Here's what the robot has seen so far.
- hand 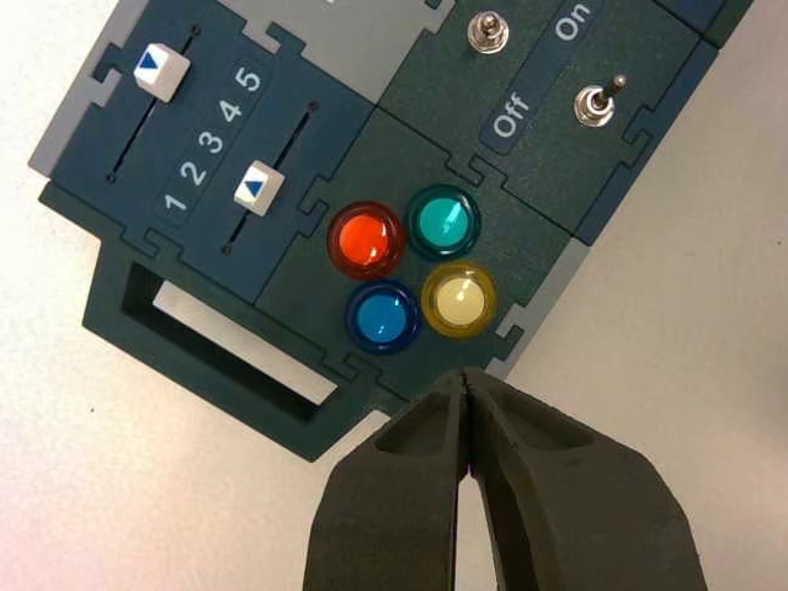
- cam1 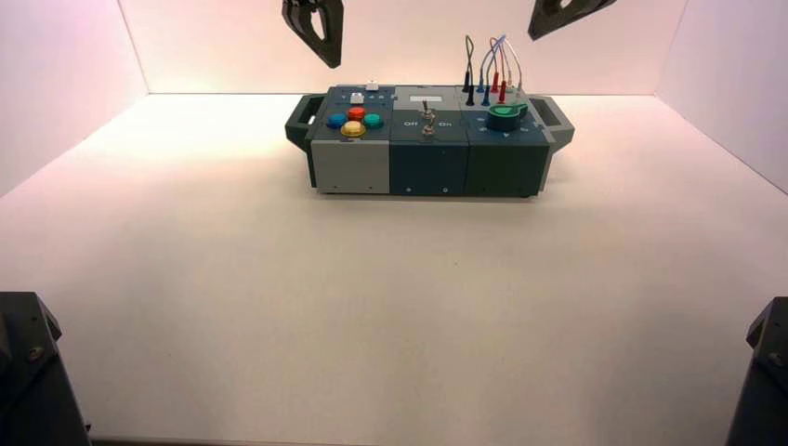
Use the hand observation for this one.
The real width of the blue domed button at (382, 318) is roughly 3.1 cm.
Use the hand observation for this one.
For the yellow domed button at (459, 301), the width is 3.2 cm.
